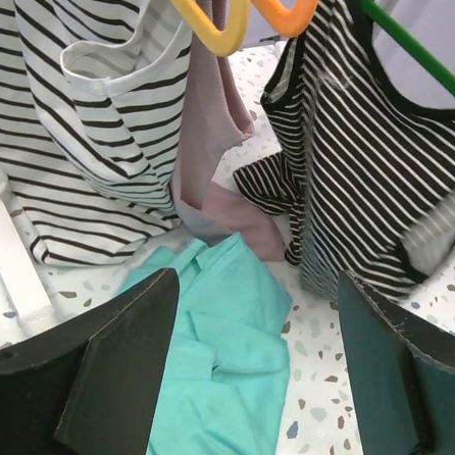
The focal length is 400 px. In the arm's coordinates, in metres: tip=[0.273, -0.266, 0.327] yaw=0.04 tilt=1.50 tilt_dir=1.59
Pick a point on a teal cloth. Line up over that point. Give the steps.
Teal cloth: pixel (225, 375)
Going straight down, the gripper lands at: (158, 421)
Error right in the image ≈ 0.062 m
Error up in the image ≈ 0.049 m
Image right, in the arm's axes = (cos(yaw), sin(yaw)) = (cos(0.04), sin(0.04)) = (0.999, 0.040)
Image up, in the arm's axes = (-sin(yaw), cos(yaw)) = (-0.040, 0.999)
Move = error right × image right + error up × image up = 0.062 × (0.999, 0.040) + 0.049 × (-0.040, 0.999) = (0.060, 0.051) m
Goal = tip + move = (0.273, -0.266) + (0.060, 0.051) = (0.333, -0.215) m
Distance to move = √(0.060² + 0.051²) = 0.079 m
Lined up before moving (within 0.02 m)? 0.079 ≥ 0.02, so no
